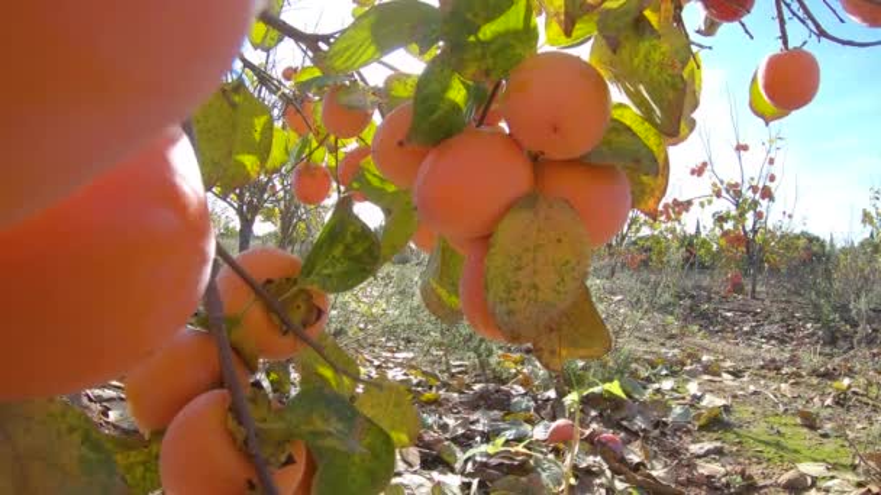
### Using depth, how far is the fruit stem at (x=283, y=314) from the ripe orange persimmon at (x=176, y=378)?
72 millimeters

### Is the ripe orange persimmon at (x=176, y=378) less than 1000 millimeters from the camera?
yes

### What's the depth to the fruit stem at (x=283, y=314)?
613 millimeters

